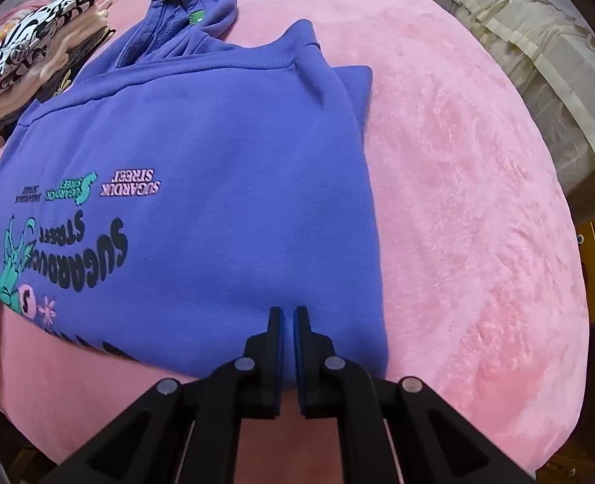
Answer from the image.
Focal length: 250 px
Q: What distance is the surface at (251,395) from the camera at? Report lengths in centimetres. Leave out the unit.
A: 6.5
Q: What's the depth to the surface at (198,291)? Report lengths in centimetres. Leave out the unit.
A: 11.1
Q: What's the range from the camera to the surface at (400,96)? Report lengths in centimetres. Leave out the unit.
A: 18.9
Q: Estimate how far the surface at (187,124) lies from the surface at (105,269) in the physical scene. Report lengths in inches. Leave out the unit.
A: 4.1
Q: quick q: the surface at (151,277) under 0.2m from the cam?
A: yes
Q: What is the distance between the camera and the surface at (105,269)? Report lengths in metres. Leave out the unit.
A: 0.110
